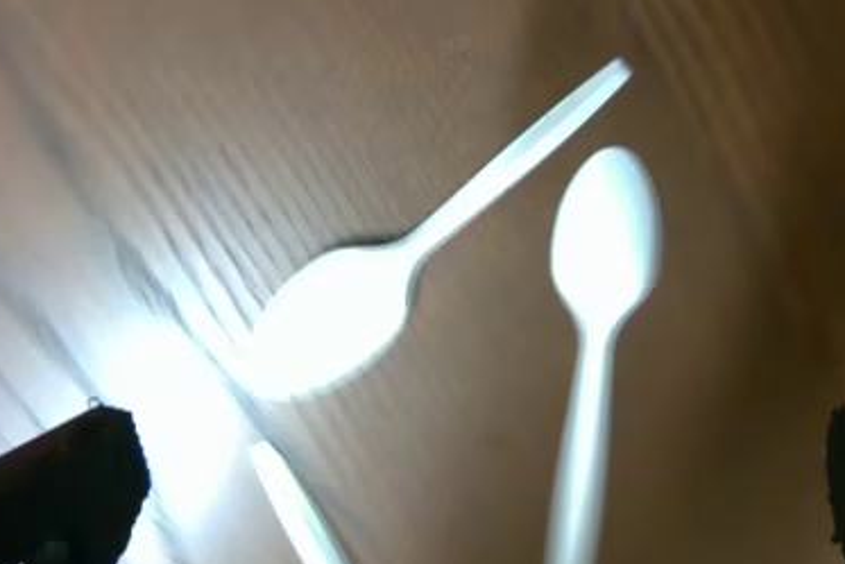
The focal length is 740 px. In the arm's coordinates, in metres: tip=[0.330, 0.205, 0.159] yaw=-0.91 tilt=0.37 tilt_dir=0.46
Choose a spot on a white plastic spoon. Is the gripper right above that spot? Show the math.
White plastic spoon: pixel (610, 223)
Where the gripper would land: (436, 240)
Offset right in the picture: about 0.063 m
Offset up in the picture: about 0.007 m
Picture right, in the arm's axes = (cos(yaw), sin(yaw)) = (cos(-0.91), sin(-0.91)) = (0.614, -0.790)
Picture up, in the arm's axes = (-sin(yaw), cos(yaw)) = (0.790, 0.614)
Move = offset right * picture right + offset up * picture up = 0.063 * (0.614, -0.790) + 0.007 * (0.790, 0.614) = (0.044, -0.045) m
New position = tip + move = (0.330, 0.205) + (0.044, -0.045) = (0.374, 0.160) m
Length of the move = sqrt(0.044^2 + (-0.045)^2) = 0.063 m
Lined up (within 0.02 m)? 0.063 >= 0.02, so no
